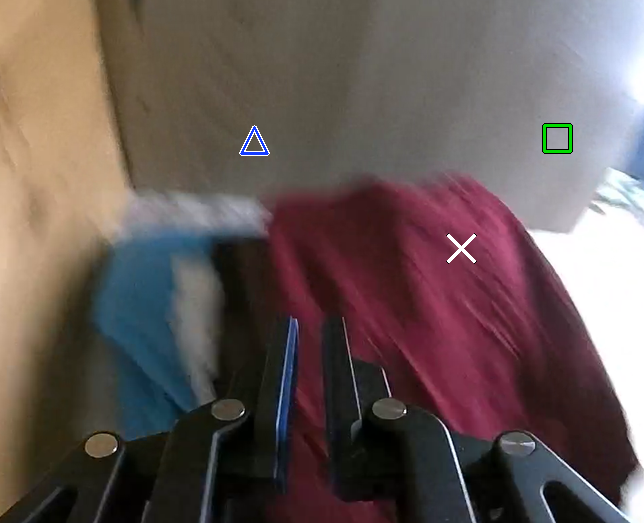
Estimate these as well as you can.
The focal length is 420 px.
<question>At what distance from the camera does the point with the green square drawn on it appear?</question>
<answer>The point with the green square drawn on it lies at roughly 15.8 inches from the camera.</answer>
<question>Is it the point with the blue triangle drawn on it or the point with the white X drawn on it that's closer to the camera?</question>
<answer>Out of the point with the blue triangle drawn on it and the point with the white X drawn on it, closest to the camera is the point with the white X drawn on it.</answer>
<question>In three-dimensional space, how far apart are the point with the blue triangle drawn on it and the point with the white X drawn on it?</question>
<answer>From the point with the blue triangle drawn on it to the point with the white X drawn on it it is 7.9 inches.</answer>
